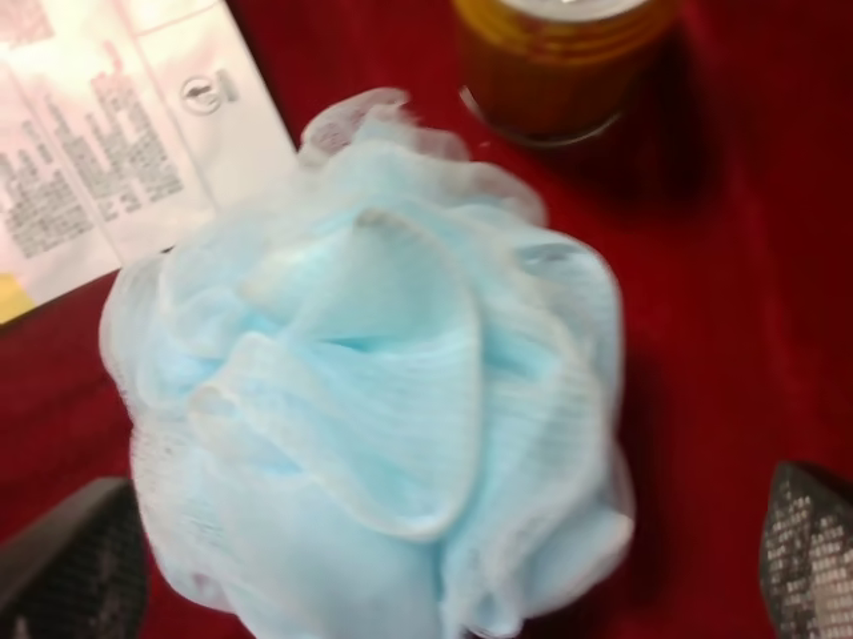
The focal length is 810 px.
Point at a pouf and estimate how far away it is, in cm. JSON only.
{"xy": [388, 388], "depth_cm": 16.5}
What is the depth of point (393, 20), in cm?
28.3
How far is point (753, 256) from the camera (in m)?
0.27
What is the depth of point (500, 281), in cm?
17.9
